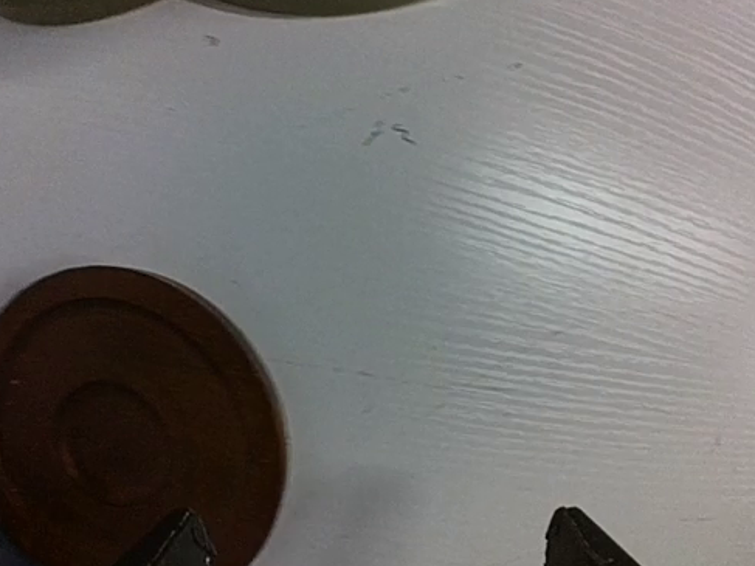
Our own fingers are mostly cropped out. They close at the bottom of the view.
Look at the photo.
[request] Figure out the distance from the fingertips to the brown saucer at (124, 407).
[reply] 9.1 cm
